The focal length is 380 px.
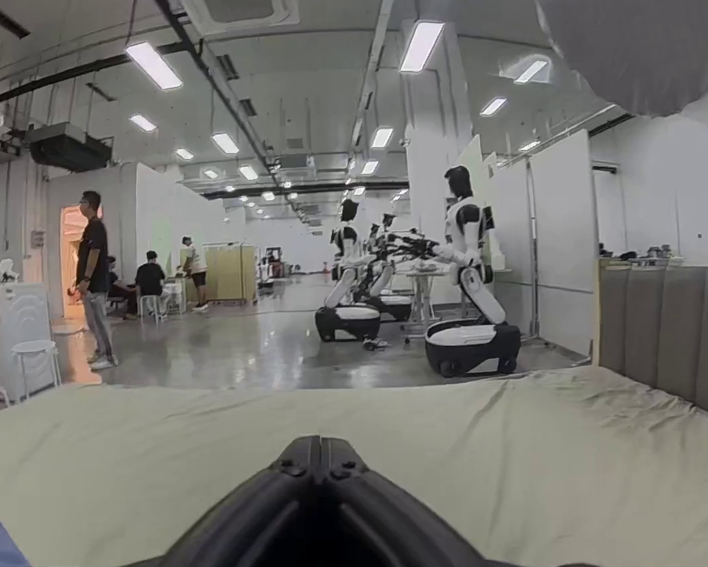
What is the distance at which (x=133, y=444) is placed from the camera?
73.0 centimetres

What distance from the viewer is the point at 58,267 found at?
6.231m

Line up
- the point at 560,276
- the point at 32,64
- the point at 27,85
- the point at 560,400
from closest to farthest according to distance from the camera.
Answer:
the point at 560,400 < the point at 560,276 < the point at 27,85 < the point at 32,64

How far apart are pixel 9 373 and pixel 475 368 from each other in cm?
337.4

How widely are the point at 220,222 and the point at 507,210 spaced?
596.1 centimetres

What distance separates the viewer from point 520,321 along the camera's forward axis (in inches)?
151.46

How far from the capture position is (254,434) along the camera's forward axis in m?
0.839

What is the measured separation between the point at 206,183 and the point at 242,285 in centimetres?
262.6

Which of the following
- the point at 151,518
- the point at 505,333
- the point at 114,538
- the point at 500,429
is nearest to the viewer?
the point at 114,538

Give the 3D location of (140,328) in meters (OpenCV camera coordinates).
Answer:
(-3.344, 0.721, 5.334)

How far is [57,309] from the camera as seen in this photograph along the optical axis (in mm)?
6207

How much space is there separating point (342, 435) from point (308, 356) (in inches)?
114.29

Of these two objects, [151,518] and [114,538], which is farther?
[151,518]

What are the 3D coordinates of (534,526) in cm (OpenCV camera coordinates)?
(27.8, 36.0, 45.8)

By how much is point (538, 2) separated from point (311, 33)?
6372 mm

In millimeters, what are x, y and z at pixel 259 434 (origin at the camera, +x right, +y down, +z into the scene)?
(-221, 362, 846)

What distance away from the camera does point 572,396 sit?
959 mm

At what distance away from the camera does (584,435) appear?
71.7 centimetres

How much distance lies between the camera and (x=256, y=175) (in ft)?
27.517

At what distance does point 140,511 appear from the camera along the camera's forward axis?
48.9 centimetres

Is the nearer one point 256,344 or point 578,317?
point 578,317

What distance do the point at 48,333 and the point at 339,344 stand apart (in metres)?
2.872

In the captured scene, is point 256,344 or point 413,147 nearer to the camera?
point 256,344
